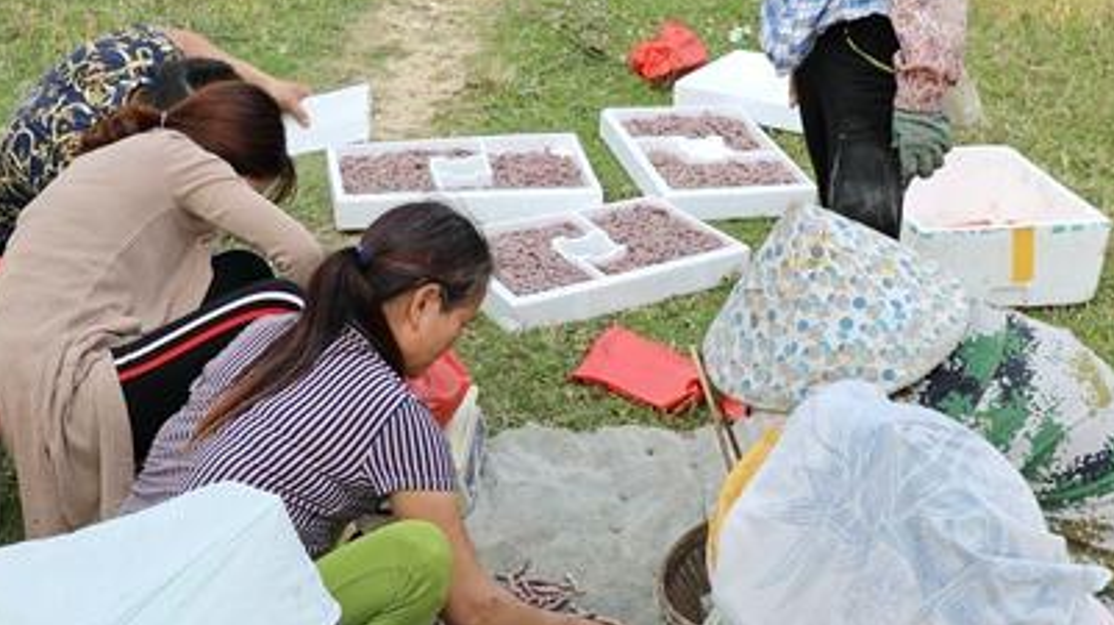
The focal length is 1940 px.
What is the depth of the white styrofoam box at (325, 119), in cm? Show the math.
Opposite edges: (287, 128), (372, 112)
Physical size ~ 30.9 cm
Size in the image = sqrt((372 - 287)**2 + (128 - 112)**2) = 86 px
Depth = focal length * physical size / size in the image = 1940 * 30.9 / 86 = 697.0 cm
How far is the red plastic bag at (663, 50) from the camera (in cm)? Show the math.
Opposite edges: (637, 78), (697, 34)
Physical size ~ 28.8 cm
Size in the image = sqrt((697 - 637)**2 + (78 - 34)**2) = 74 px
Depth = focal length * physical size / size in the image = 1940 * 28.8 / 74 = 755.0 cm
